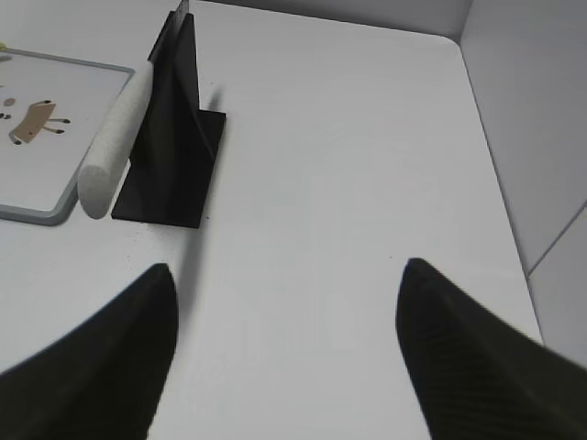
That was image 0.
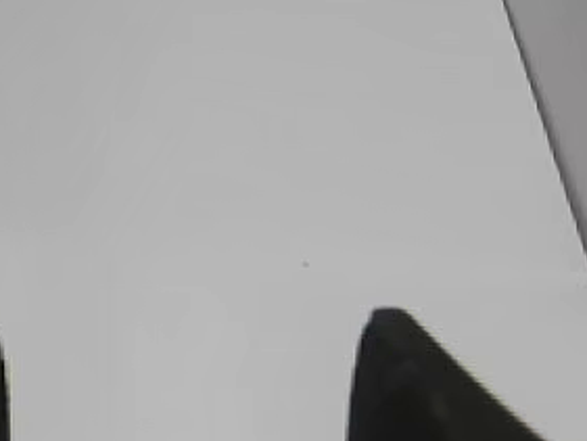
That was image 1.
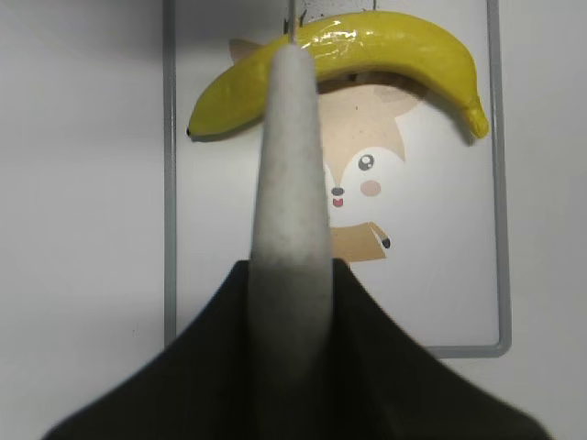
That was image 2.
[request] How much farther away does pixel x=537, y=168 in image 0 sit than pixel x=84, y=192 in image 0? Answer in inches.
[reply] Around 7.1 inches deeper.
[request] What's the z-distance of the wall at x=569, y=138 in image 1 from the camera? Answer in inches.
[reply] The camera is 19.3 inches from the wall at x=569, y=138 in image 1.
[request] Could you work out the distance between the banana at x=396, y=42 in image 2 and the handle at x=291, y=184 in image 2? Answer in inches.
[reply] About 7.6 inches, straight-line.
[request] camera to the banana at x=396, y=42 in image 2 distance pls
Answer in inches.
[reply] The banana at x=396, y=42 in image 2 sits about 10.5 inches away.
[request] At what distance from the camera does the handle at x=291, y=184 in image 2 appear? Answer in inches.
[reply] Roughly 4.2 inches.
